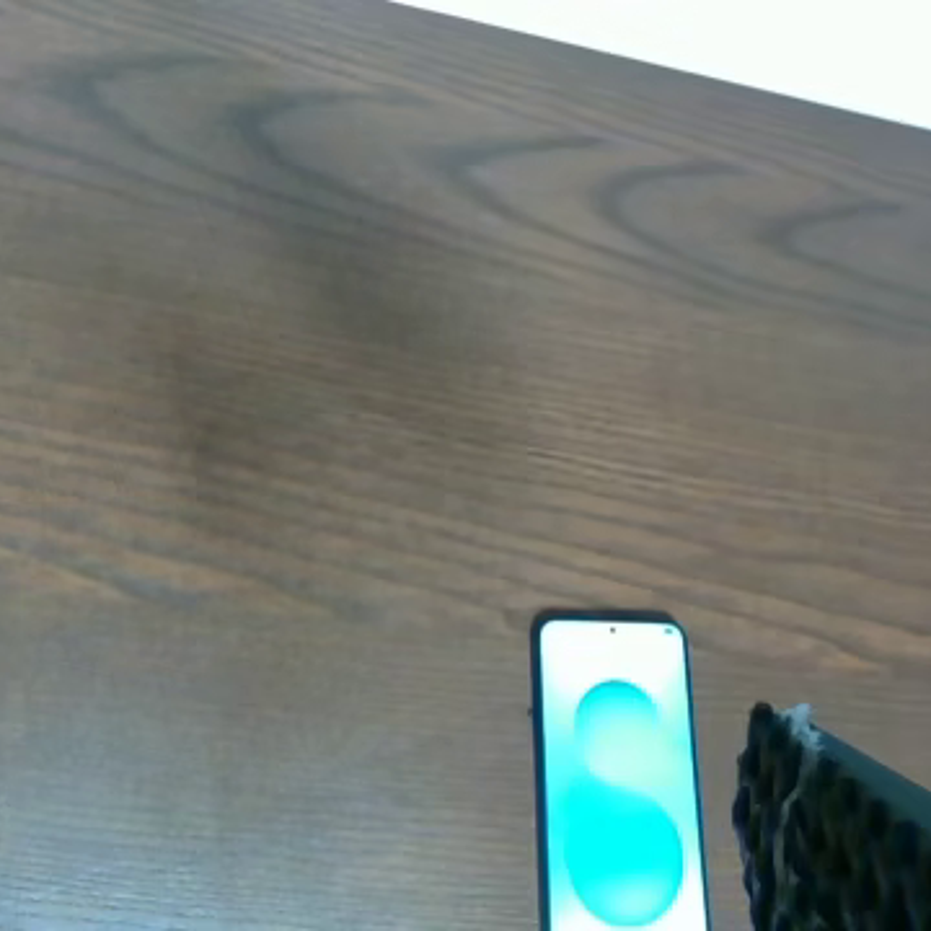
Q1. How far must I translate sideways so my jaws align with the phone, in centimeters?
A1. 11.0 to the right

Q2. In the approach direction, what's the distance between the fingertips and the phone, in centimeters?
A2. 20.0

